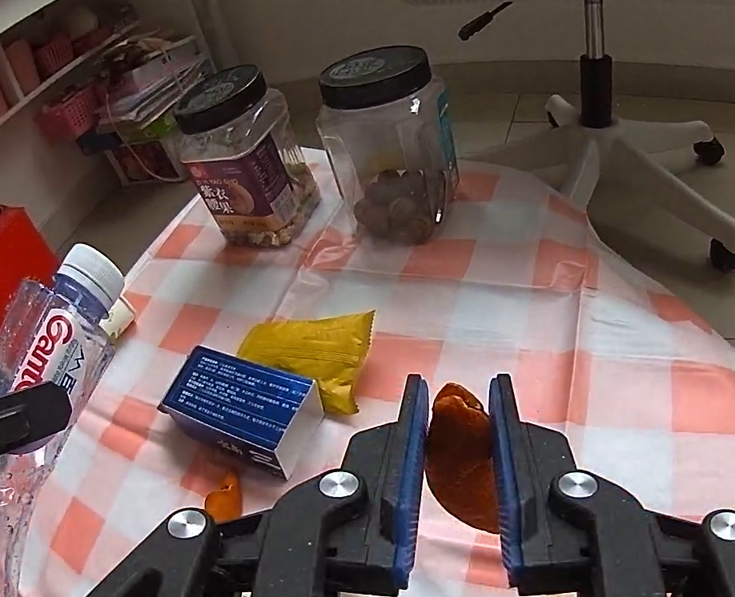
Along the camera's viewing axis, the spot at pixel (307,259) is 0.475 meters out.
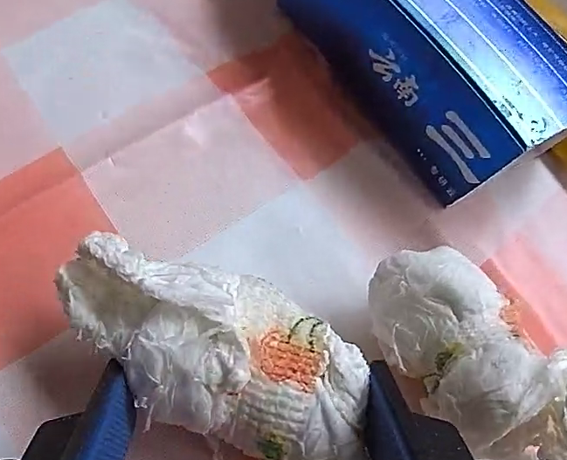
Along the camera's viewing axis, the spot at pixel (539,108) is 0.153 meters out.
